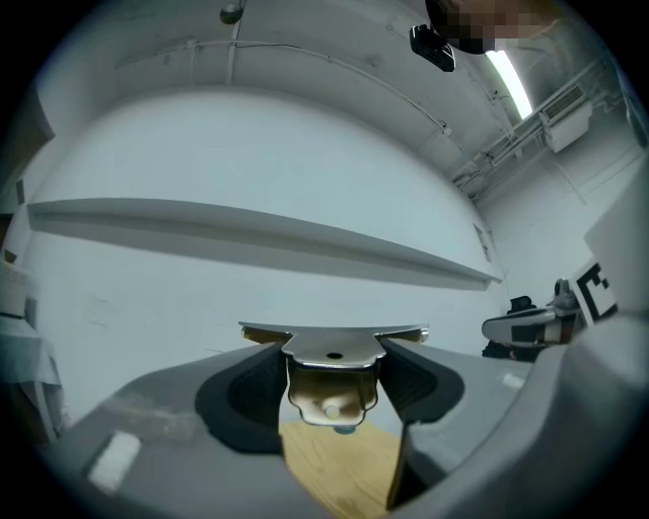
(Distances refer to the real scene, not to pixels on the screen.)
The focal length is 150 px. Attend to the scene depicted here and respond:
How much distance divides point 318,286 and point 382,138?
1.621m

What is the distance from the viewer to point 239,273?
1.814ft

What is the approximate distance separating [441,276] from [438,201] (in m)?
0.706

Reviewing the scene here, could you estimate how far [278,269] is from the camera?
617 millimetres

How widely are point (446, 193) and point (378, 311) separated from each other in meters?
1.695

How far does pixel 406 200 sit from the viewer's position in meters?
0.913

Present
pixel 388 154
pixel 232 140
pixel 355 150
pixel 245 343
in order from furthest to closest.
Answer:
pixel 388 154 > pixel 355 150 > pixel 232 140 > pixel 245 343

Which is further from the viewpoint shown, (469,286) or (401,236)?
(469,286)

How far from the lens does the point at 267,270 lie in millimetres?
599

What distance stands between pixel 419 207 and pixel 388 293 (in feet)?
2.198

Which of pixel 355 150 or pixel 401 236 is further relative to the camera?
pixel 355 150

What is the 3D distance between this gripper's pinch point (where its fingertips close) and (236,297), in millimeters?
545

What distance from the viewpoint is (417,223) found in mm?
863

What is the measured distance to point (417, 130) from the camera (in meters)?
1.271

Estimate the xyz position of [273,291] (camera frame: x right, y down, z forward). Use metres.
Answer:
(-0.213, 0.115, 0.580)

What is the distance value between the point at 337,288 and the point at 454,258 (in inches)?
36.58

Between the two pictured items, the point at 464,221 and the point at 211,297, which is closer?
the point at 211,297

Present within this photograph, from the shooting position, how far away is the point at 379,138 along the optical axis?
4.032ft

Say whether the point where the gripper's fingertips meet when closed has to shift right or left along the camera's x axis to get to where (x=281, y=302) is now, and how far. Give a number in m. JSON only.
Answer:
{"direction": "left", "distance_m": 0.188}

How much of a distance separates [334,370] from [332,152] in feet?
3.371

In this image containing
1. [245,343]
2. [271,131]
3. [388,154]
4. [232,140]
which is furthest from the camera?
[388,154]

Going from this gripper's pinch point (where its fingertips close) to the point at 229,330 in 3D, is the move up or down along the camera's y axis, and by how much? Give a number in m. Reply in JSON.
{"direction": "down", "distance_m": 0.195}

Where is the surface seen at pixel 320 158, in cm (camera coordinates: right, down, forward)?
(-3.4, -56.8, 74.2)

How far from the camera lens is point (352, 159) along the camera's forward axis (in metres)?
0.853

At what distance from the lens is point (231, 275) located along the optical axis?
0.538m

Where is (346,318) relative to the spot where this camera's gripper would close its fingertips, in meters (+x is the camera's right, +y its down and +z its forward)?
(0.076, 0.198, 0.543)

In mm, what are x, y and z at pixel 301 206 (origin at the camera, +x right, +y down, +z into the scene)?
(-101, -221, 577)
